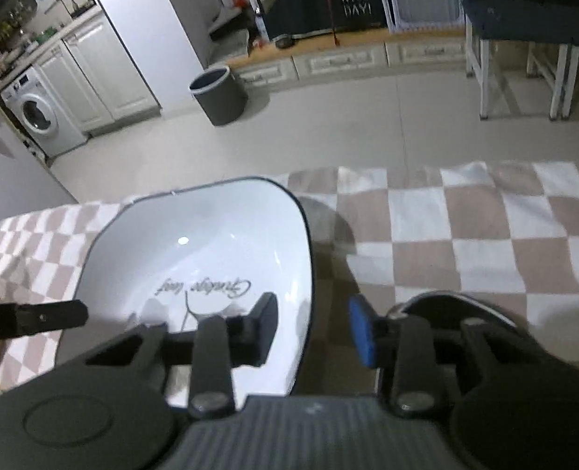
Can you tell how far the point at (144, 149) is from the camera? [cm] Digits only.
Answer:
198.4
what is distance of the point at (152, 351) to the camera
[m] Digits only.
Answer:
0.076
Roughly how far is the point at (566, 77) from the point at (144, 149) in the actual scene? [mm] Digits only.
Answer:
2312
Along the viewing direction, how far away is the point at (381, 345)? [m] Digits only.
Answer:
0.088
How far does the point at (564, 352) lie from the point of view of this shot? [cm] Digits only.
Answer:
14.7
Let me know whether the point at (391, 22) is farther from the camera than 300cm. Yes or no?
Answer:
No
